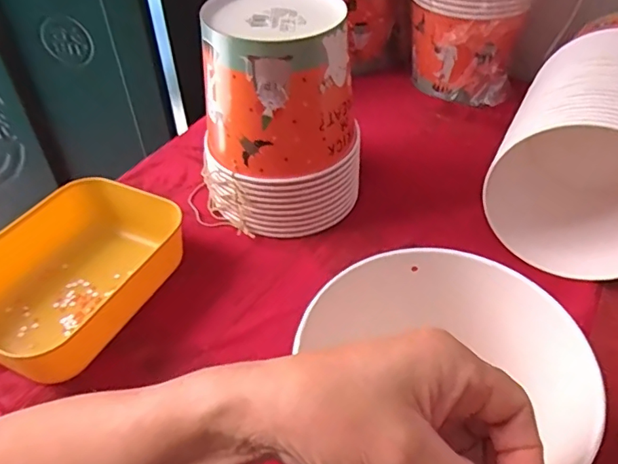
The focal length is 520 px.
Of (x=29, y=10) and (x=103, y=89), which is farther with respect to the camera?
(x=103, y=89)

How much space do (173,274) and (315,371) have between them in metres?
0.327

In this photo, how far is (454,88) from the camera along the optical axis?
28.56 inches

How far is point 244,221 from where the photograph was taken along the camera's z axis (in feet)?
1.802

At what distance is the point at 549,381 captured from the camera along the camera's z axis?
11.00 inches

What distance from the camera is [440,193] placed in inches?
24.89

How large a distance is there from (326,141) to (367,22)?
340mm

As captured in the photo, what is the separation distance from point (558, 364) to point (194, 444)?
195mm

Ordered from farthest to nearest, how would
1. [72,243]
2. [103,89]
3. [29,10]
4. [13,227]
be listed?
[103,89]
[29,10]
[72,243]
[13,227]

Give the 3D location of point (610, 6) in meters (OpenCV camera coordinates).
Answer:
(0.421, -0.315, 0.700)

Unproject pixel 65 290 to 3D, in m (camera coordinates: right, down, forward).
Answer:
(-0.229, 0.054, 0.499)

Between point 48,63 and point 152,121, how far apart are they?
0.502ft

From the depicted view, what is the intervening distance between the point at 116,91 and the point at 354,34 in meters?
0.375

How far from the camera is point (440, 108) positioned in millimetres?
743

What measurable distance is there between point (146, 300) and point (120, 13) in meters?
0.380

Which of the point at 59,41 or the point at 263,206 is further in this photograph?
the point at 59,41

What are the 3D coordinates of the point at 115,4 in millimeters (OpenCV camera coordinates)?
(-234, -277, 632)

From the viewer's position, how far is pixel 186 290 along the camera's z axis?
20.00 inches

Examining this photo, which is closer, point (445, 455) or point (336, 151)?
point (445, 455)

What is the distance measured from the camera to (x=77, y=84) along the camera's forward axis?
77.5 centimetres

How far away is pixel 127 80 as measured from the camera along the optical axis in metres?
0.731

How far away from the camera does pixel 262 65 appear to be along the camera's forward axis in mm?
433

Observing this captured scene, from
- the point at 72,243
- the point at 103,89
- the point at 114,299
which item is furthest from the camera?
the point at 103,89
